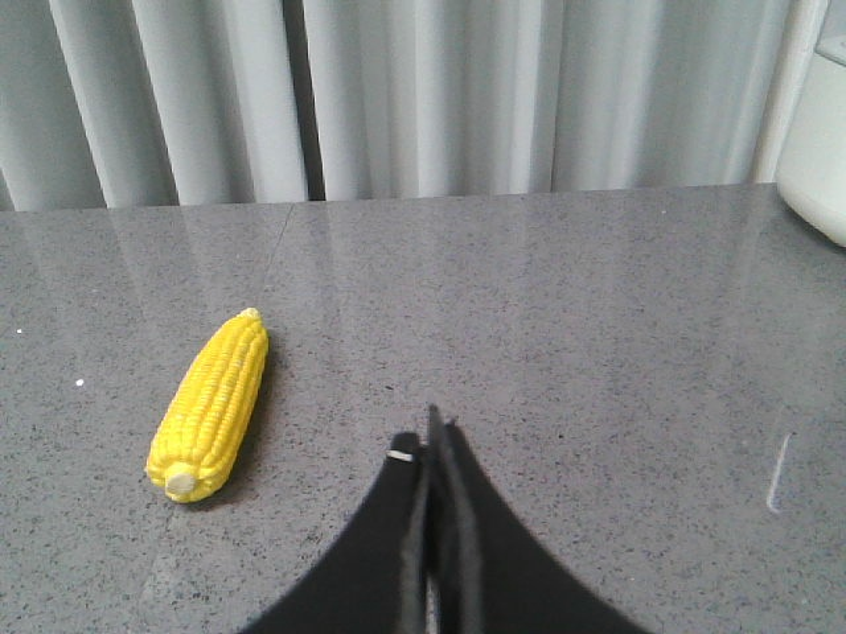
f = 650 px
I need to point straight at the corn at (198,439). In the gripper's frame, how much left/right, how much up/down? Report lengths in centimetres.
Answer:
left: 12.8; down: 12.9
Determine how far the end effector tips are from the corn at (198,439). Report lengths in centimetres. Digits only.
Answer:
28.3
